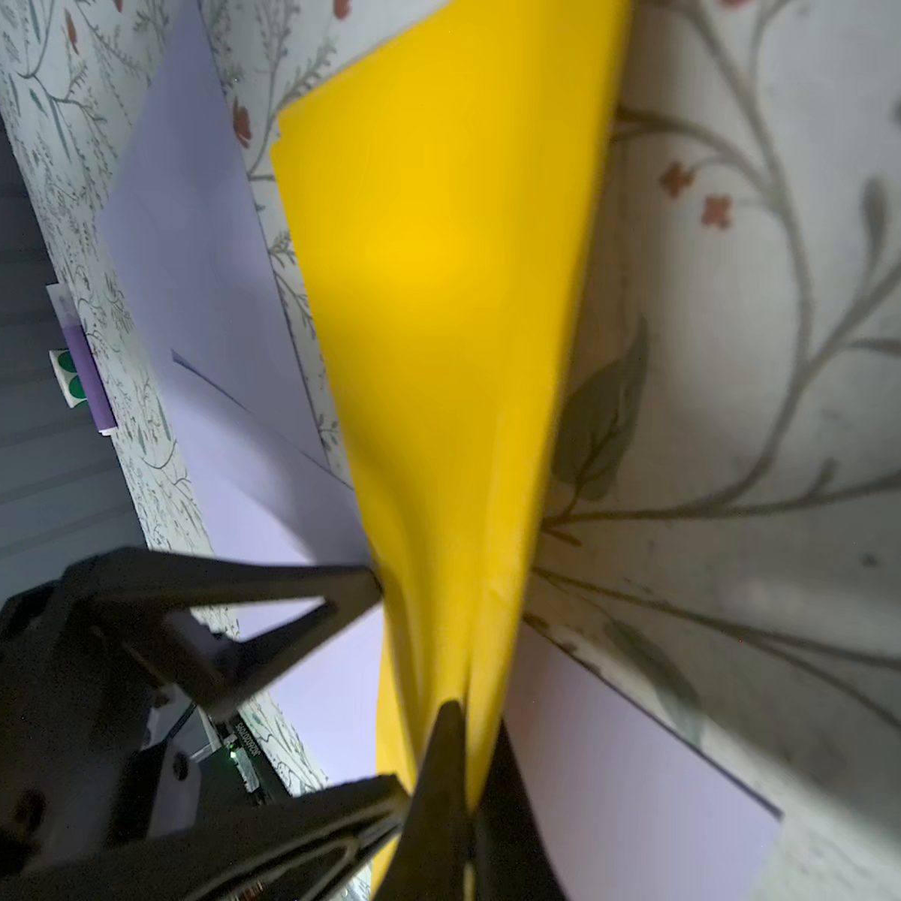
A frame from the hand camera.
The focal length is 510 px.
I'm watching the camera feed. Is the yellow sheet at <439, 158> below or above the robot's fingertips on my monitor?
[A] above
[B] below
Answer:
A
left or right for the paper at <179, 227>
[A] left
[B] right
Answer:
A
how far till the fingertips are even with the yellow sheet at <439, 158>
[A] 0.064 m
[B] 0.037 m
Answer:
B
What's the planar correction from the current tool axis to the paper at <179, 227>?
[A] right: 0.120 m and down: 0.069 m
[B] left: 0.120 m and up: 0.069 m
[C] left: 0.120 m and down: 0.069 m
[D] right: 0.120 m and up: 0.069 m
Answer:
B
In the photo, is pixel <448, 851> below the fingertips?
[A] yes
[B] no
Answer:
A
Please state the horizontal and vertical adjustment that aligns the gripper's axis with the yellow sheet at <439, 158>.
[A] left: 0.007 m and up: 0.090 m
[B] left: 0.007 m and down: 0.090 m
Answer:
A
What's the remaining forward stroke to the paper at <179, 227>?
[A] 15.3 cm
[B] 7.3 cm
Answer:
A
